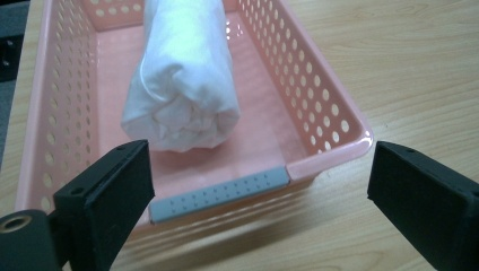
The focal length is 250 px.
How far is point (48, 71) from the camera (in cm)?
18.0
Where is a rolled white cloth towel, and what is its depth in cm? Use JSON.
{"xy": [184, 85], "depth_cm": 16.2}
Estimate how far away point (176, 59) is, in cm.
16.0
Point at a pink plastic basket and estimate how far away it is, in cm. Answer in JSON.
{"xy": [315, 106], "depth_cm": 21.5}
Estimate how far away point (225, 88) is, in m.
0.178
